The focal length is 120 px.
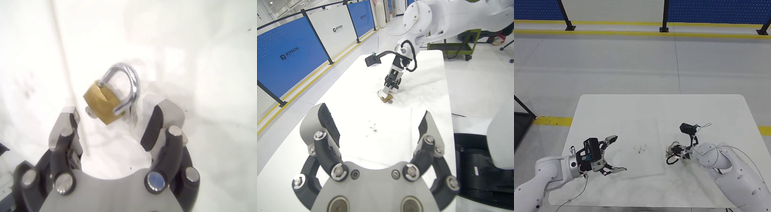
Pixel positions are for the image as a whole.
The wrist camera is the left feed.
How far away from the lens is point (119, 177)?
18.1 centimetres

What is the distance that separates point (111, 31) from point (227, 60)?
0.095 meters

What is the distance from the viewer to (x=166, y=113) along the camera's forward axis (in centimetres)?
9.6

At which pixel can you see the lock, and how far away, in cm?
(103, 103), 12.6 cm

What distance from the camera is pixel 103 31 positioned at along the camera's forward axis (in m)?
0.109

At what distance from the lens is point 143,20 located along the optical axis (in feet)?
0.313

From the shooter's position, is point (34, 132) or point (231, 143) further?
point (34, 132)

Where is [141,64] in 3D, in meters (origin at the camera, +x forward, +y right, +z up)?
(0.109, 0.012, 0.038)

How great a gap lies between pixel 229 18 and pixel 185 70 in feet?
0.139

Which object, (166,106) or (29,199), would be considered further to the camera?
(166,106)

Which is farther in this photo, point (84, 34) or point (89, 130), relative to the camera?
point (89, 130)

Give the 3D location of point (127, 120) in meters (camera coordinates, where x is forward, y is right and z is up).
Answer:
(0.138, -0.002, -0.016)

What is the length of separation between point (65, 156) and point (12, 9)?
0.221m

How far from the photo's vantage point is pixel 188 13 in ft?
0.277

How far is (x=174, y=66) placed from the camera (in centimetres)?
10.1

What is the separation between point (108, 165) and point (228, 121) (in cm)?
15.4

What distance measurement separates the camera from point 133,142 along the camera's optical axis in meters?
0.146

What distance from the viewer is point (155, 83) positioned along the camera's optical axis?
11.1 centimetres
